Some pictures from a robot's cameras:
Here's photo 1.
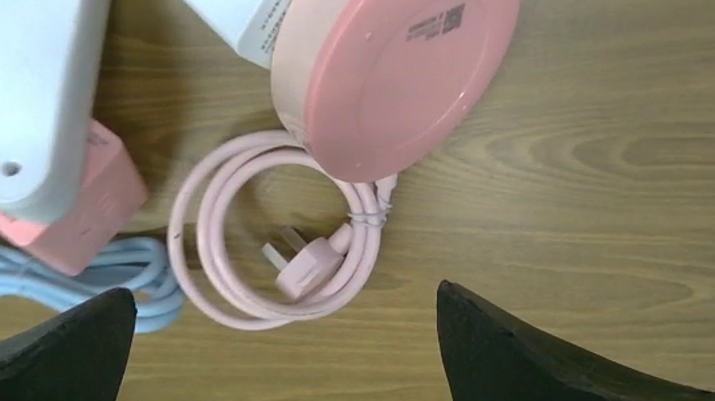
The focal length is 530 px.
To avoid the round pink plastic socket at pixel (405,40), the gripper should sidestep left.
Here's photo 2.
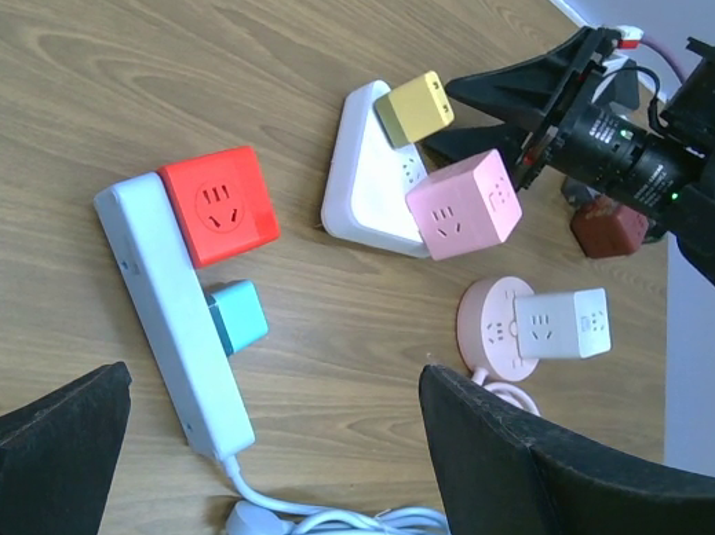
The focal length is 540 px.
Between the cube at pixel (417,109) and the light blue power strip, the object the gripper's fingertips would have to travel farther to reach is the cube.
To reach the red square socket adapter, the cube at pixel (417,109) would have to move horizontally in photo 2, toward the left.
